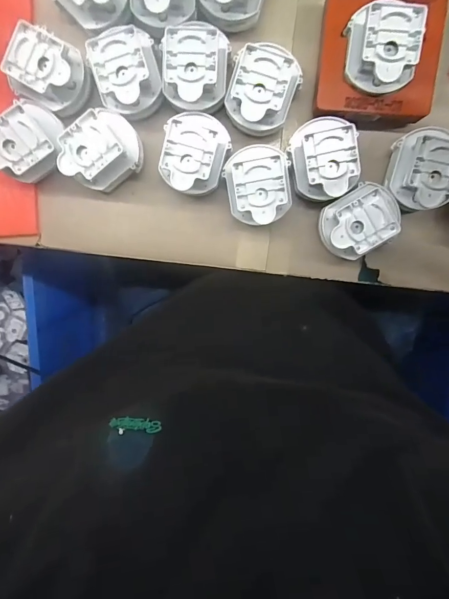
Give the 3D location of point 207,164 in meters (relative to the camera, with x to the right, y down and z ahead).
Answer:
(-0.015, -0.117, 0.313)

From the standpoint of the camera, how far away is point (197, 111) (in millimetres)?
328

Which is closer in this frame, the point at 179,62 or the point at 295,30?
the point at 179,62

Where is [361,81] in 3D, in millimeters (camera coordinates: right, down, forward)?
(117, -187, 308)

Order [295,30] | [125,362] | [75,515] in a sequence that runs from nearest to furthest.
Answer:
[75,515] → [125,362] → [295,30]

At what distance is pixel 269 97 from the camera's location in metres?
0.301

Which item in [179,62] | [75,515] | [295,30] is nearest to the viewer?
[75,515]

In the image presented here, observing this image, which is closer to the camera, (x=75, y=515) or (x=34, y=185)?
(x=75, y=515)

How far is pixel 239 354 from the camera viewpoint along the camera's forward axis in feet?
0.946

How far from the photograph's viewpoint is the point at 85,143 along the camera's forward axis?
31.7 cm

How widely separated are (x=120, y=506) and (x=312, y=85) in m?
0.363

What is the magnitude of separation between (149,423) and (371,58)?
1.042 feet

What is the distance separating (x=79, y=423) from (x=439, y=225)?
1.182 ft

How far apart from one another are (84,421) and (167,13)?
338 millimetres

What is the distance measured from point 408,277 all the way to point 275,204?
161 mm

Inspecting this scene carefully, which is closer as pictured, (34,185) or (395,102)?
(395,102)

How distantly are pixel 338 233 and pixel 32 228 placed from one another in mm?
304

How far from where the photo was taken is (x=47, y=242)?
0.375 meters

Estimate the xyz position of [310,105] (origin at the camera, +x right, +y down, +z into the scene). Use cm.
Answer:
(8.1, -18.2, 33.8)

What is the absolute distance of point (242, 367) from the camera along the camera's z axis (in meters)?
0.275

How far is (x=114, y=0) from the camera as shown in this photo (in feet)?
1.022

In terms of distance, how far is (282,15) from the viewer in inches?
13.03

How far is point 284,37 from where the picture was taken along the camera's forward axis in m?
0.332
